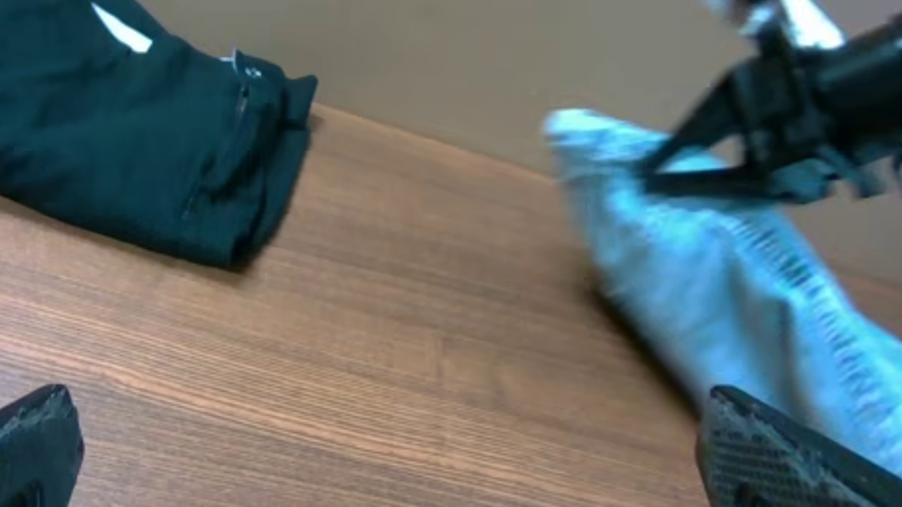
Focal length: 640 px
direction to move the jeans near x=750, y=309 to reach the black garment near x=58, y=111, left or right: left
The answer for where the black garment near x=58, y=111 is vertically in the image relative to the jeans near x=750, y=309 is up.
